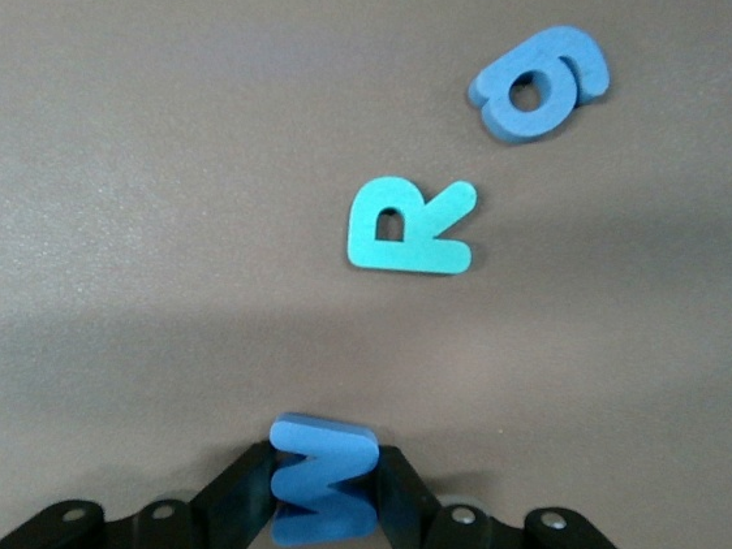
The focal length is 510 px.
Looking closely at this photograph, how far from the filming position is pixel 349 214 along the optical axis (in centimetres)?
14.4

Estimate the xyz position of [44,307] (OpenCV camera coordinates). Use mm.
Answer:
(-95, 10, 146)

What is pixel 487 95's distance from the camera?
5.34 inches

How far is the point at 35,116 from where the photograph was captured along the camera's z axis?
143 millimetres

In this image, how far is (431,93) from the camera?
143 mm

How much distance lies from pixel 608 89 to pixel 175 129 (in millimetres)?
122

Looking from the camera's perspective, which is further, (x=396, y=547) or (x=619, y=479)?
(x=619, y=479)

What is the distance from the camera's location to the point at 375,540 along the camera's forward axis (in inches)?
5.81

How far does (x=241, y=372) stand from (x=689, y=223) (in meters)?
0.136

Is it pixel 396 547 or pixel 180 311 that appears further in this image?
pixel 180 311

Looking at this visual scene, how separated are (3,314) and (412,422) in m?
0.125

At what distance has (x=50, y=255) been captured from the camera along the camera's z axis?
0.475ft

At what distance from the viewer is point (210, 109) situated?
143 mm

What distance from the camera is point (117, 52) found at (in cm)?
14.2

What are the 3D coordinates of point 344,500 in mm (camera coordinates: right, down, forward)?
(-6, 63, 138)

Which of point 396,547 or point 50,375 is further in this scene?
point 50,375

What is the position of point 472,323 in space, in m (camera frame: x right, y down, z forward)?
(0.031, 0.014, 0.146)

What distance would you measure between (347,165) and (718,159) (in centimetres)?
10.4

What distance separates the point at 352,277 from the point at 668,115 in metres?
0.100

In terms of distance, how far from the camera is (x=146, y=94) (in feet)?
0.468

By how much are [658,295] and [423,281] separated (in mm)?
68
